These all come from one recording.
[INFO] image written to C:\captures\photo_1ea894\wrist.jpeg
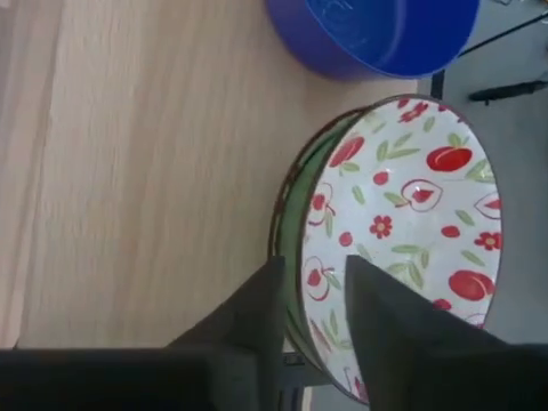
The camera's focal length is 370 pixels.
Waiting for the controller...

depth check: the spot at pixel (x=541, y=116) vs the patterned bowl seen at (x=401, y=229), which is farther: The spot at pixel (x=541, y=116).
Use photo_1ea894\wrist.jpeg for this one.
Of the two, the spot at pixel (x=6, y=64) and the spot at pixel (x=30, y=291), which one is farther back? The spot at pixel (x=6, y=64).
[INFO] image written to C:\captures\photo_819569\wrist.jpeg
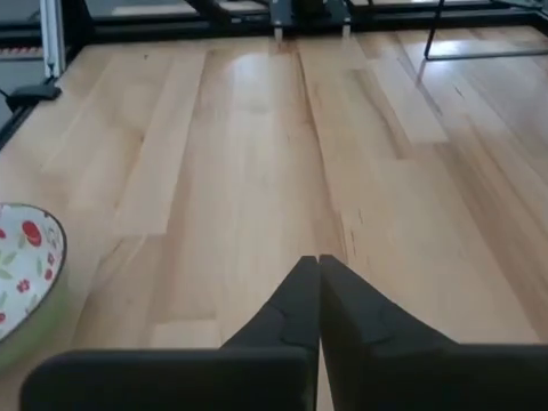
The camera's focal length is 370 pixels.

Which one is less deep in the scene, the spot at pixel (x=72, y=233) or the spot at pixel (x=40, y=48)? The spot at pixel (x=72, y=233).
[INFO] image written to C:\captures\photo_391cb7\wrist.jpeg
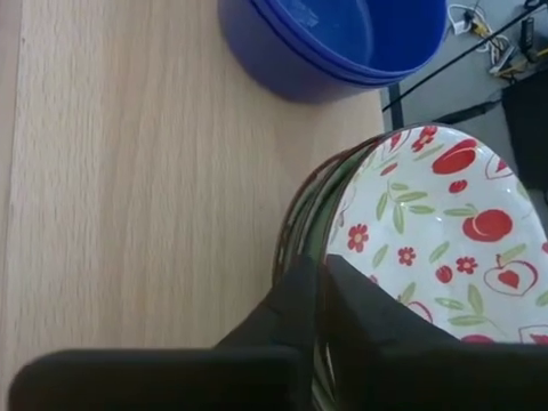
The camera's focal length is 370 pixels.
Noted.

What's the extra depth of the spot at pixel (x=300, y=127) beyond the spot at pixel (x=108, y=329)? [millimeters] Approx. 59 mm.
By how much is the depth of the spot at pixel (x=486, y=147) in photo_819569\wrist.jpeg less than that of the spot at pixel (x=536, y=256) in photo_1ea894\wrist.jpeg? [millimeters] 1498 mm.
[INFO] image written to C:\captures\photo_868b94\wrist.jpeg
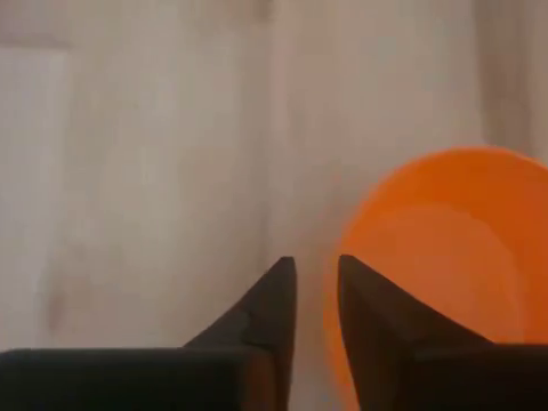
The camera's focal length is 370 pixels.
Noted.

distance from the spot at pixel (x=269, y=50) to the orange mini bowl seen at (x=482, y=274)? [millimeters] Approx. 144 mm.
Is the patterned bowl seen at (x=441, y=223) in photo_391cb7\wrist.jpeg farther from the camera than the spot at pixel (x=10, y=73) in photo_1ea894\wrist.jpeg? No.
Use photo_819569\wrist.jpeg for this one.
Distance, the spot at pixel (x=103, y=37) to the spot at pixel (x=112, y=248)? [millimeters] Approx. 441 mm.
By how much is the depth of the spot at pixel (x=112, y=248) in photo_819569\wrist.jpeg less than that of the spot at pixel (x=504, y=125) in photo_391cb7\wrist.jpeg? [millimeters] 1745 mm.
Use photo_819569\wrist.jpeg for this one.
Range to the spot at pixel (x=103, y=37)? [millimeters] Approx. 585 mm.
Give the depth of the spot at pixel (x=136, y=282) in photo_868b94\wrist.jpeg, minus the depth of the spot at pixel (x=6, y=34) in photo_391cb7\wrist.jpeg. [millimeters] -124 mm.
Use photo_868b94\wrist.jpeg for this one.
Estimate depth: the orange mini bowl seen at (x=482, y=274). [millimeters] Approx. 163 mm.
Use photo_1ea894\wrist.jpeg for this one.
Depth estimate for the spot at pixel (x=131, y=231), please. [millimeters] Approx. 159 mm.
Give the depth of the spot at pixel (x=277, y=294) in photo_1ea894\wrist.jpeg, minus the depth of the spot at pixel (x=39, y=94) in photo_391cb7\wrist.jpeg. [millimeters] -71 mm.
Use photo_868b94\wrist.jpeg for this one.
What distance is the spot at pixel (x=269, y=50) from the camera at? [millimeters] Approx. 181 mm.
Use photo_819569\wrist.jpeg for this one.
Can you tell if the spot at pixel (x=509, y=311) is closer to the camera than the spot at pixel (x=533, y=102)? Yes.
